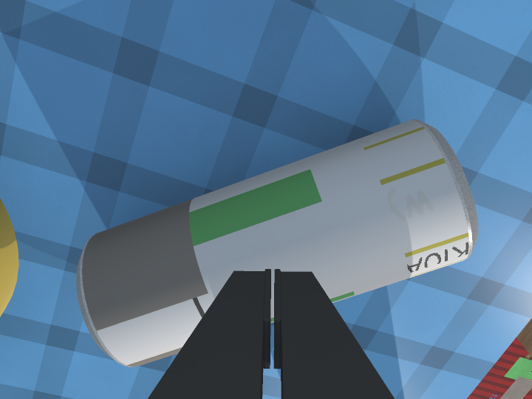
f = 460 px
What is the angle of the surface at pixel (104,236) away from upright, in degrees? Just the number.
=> 2
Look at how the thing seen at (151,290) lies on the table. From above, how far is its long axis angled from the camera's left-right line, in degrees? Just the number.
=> 20
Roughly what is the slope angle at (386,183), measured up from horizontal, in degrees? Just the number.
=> 45
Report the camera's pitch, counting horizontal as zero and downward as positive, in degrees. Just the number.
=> 63
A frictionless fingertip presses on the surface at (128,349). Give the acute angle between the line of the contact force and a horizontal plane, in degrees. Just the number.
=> 80
